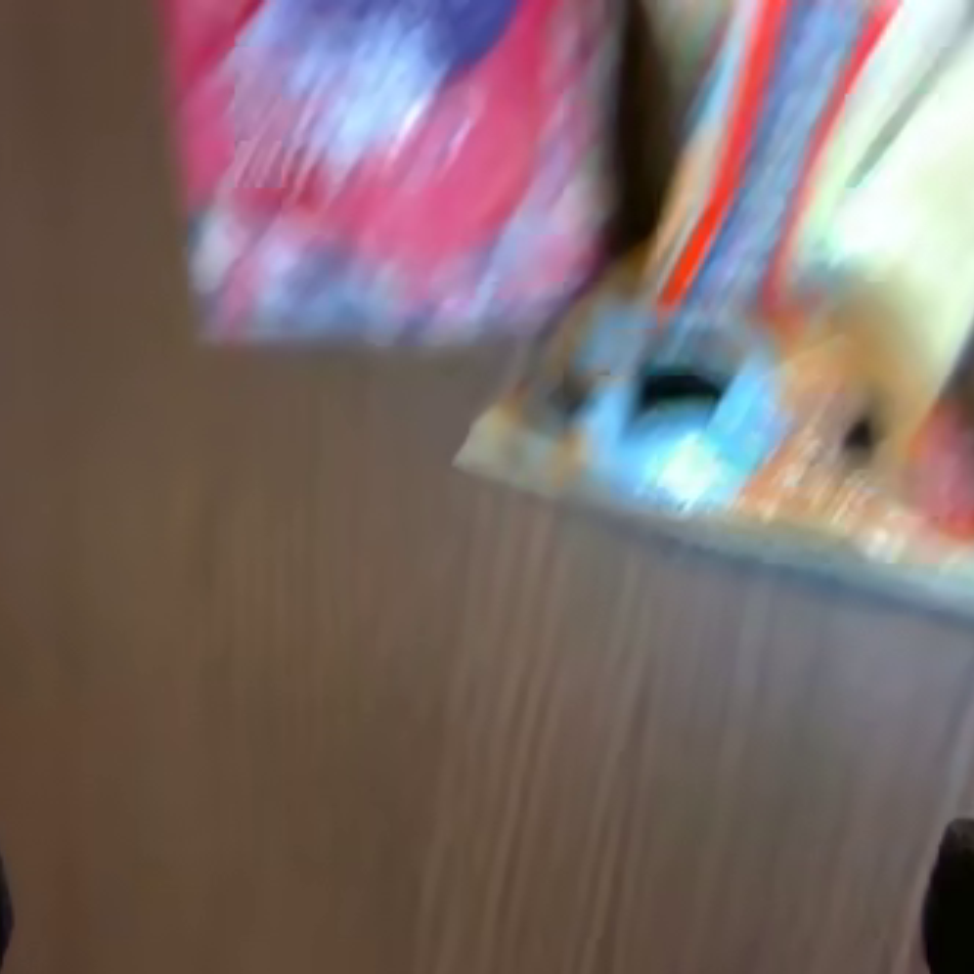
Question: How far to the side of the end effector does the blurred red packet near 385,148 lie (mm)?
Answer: left by 21

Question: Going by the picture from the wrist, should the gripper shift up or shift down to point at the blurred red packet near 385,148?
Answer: up

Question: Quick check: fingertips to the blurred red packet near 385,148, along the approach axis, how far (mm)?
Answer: 194

